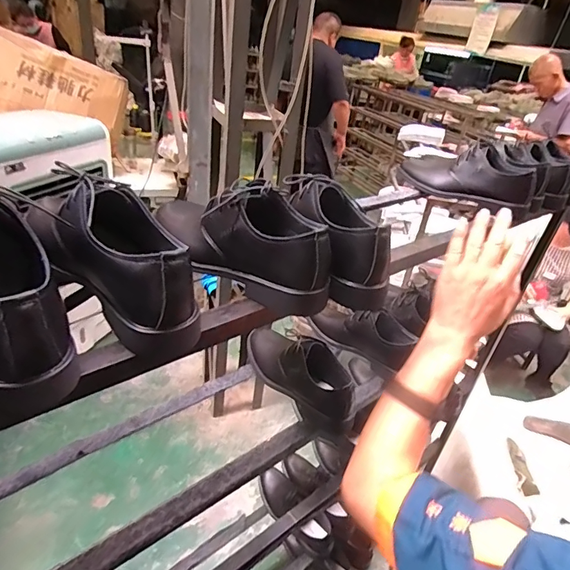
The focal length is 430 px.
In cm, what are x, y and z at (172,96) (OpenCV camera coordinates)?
(-63.7, -106.7, 244.6)

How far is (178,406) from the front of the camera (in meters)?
0.728

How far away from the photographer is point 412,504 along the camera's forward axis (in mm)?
483

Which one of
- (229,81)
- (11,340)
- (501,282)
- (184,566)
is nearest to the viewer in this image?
(11,340)

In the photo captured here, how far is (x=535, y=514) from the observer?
1398mm

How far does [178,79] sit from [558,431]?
246.4 cm

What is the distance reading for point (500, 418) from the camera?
1956 millimetres

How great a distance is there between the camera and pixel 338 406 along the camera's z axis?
2.274ft

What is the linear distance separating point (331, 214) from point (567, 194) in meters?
0.691

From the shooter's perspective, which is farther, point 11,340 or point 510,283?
point 510,283

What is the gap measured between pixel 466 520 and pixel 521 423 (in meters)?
1.796

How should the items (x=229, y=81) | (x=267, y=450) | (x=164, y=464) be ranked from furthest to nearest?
(x=164, y=464)
(x=229, y=81)
(x=267, y=450)

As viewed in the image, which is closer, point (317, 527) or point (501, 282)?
point (501, 282)

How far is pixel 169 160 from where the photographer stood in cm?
241.0

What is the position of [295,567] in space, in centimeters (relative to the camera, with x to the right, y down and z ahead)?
(2.8, 73.2, 111.9)

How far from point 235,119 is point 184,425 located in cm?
139.7

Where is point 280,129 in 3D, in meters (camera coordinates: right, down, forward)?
(-0.015, -0.486, 1.350)

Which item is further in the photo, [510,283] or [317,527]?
[317,527]

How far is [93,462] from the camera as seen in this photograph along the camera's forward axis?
1.778 metres

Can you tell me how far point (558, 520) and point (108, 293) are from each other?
1.621m

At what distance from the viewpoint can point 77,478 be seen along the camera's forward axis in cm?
172.6

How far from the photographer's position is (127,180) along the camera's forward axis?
256.9 cm

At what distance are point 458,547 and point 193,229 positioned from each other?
1.478 feet
